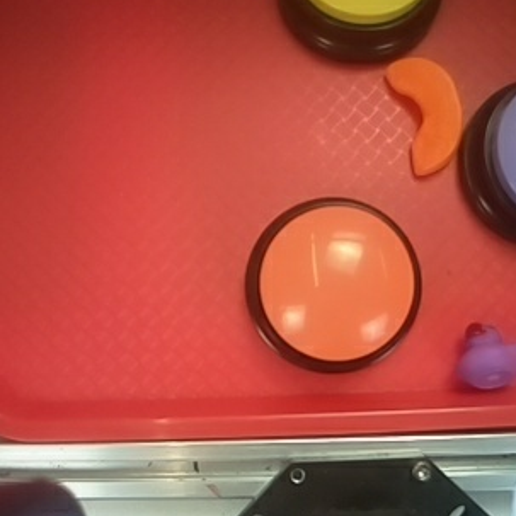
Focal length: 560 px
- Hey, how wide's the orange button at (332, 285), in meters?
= 0.080
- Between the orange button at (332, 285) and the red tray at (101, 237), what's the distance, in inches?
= 4.9
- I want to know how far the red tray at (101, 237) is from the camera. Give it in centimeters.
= 28.7
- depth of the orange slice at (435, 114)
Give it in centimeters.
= 28.5
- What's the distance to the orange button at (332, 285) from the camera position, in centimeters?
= 25.7
